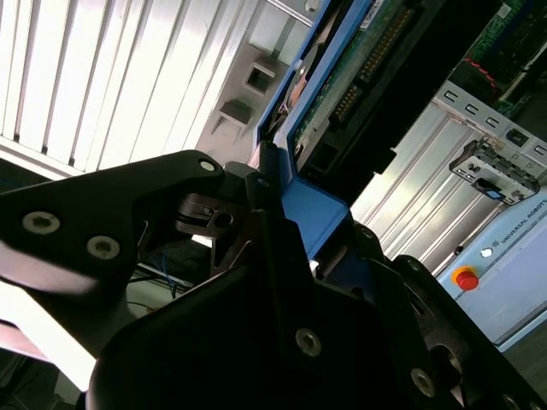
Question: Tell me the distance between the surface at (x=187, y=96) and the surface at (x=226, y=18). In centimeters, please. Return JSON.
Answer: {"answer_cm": 10.8}

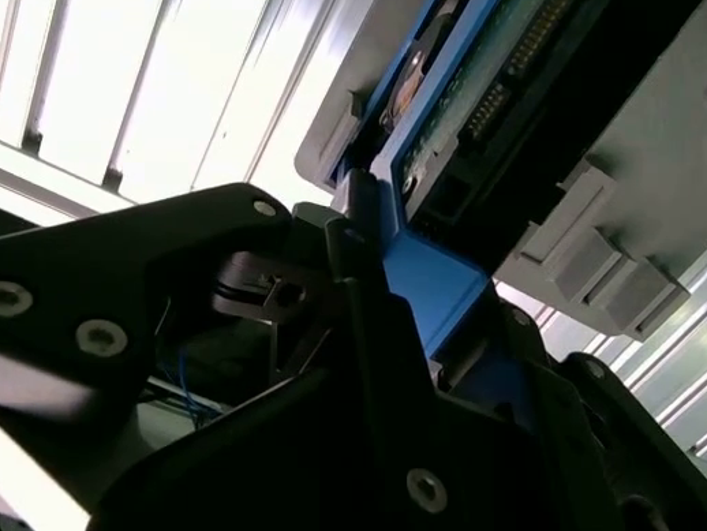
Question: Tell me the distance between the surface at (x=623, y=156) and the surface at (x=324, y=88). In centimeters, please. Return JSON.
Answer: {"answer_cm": 14.4}

